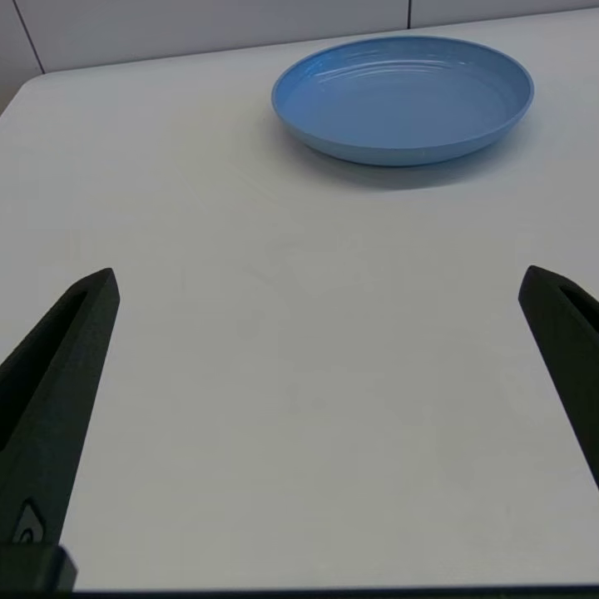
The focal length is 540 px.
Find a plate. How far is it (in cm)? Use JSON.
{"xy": [403, 97], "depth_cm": 45.2}
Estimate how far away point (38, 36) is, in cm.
55.9
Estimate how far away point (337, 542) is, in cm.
20.9
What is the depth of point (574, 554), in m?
0.197
